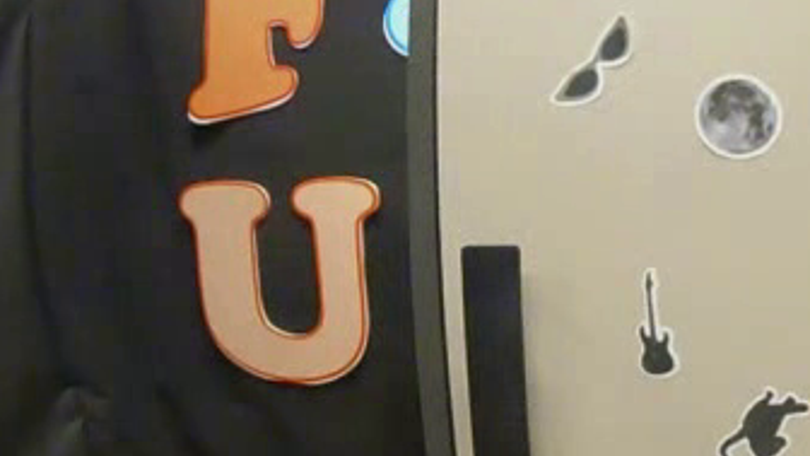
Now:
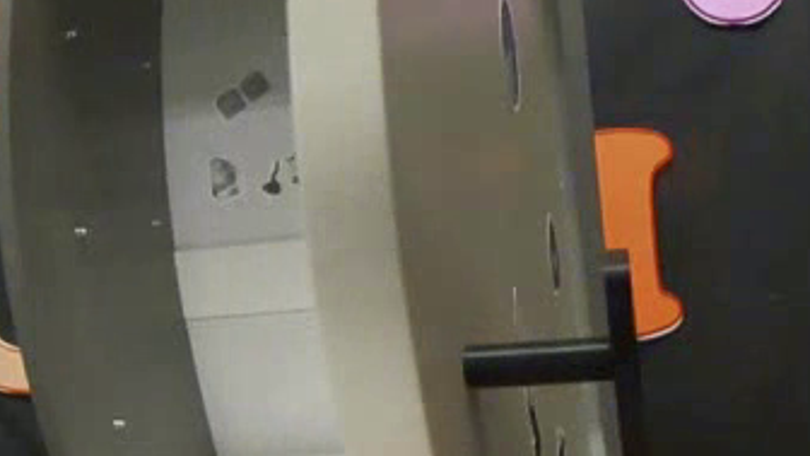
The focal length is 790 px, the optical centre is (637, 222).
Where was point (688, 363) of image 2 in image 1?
out of view
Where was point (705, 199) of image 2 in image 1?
out of view
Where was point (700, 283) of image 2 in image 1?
out of view
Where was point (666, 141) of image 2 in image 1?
out of view
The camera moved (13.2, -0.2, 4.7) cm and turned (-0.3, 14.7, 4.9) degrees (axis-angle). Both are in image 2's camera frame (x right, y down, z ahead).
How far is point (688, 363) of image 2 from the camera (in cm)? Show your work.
In image 1: out of view, so can't triangulate
Estimated depth ≈ 104.3 cm
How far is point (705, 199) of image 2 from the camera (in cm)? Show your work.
In image 1: out of view, so can't triangulate
Estimated depth ≈ 104.1 cm
